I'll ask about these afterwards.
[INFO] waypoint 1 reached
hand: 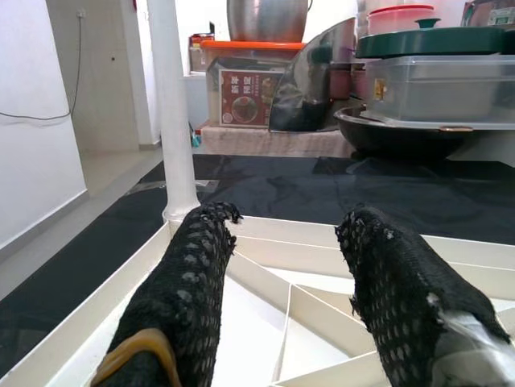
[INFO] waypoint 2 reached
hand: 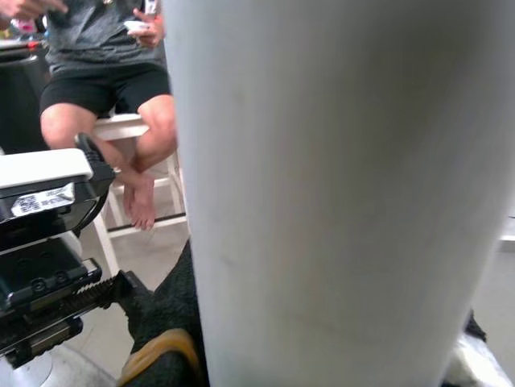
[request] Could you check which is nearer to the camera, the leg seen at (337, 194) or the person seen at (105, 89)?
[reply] The leg.
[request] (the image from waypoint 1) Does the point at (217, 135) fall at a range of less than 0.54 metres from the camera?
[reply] No.
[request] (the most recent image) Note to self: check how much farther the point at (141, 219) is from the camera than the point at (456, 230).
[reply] Approximately 0.883 metres.
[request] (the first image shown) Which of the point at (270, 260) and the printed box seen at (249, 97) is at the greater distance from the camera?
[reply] The printed box seen at (249, 97).
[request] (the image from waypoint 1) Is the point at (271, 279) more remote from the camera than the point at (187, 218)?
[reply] Yes.
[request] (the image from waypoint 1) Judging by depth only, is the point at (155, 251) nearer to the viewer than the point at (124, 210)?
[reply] Yes.
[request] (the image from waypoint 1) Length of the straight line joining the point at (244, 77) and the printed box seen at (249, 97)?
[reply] Approximately 0.064 metres.
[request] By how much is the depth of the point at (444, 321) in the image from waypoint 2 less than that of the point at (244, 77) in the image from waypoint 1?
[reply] 1.003 metres.
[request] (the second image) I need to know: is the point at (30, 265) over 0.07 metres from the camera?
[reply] Yes.
